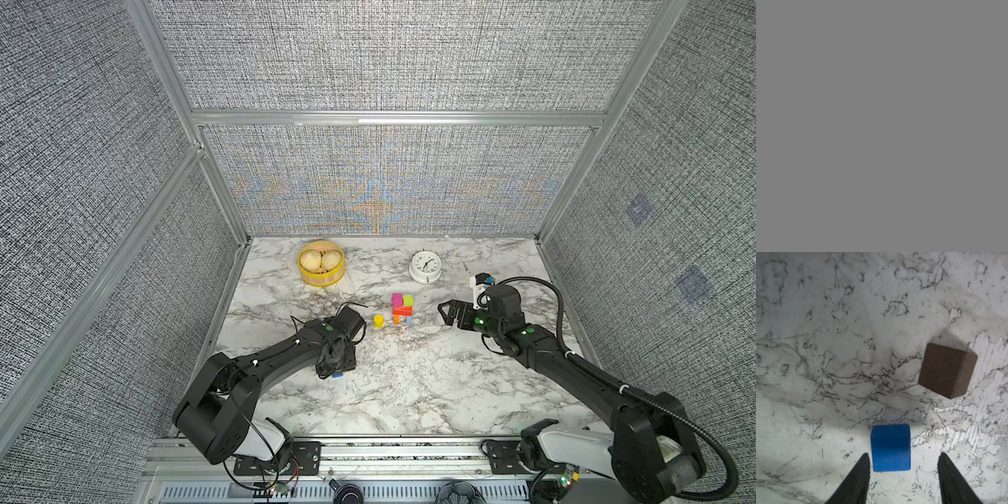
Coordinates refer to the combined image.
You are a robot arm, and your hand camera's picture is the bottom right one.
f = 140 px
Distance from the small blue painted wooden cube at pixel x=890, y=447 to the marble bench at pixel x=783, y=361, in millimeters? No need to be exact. ~96mm.
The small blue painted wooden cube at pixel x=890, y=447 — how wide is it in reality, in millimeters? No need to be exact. ~29mm.
